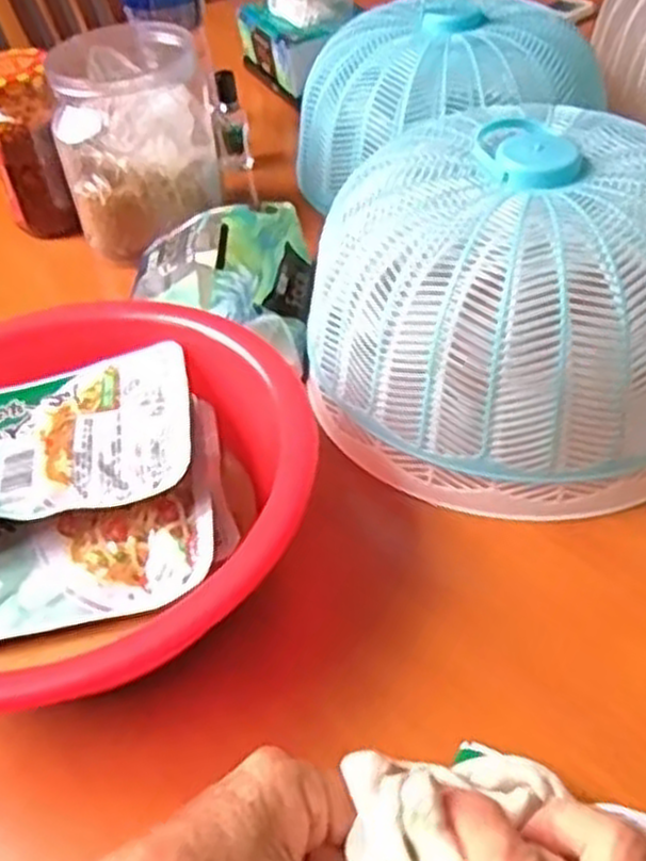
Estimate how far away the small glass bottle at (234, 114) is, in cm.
69.8
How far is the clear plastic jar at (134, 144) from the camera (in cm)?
61.2
